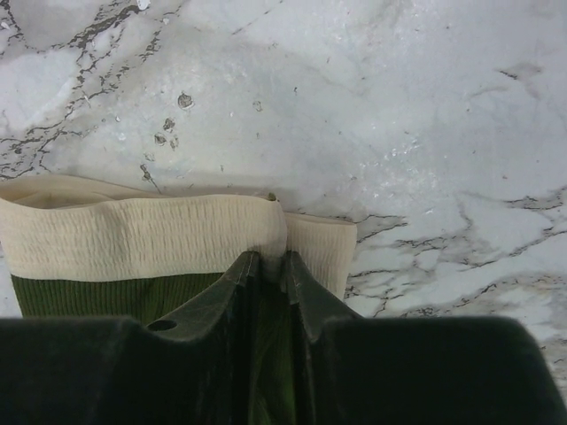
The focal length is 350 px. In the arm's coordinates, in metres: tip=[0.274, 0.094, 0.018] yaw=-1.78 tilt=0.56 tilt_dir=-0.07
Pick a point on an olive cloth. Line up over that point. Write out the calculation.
Olive cloth: pixel (95, 248)
Going straight down, the gripper lands at: (272, 260)
Offset right in the image: about -0.073 m
Offset up in the image: about 0.009 m
Image right, in the arm's axes = (cos(yaw), sin(yaw)) = (cos(-1.78), sin(-1.78)) = (-0.208, -0.978)
Image up, in the arm's axes = (-sin(yaw), cos(yaw)) = (0.978, -0.208)
Move = offset right * image right + offset up * image up = -0.073 * (-0.208, -0.978) + 0.009 * (0.978, -0.208) = (0.024, 0.070) m
Target = tip + move = (0.274, 0.094) + (0.024, 0.070) = (0.298, 0.164) m
Distance to move = sqrt(0.024^2 + 0.070^2) = 0.074 m
Lined up already (within 0.02 m)? 0.074 >= 0.02, so no
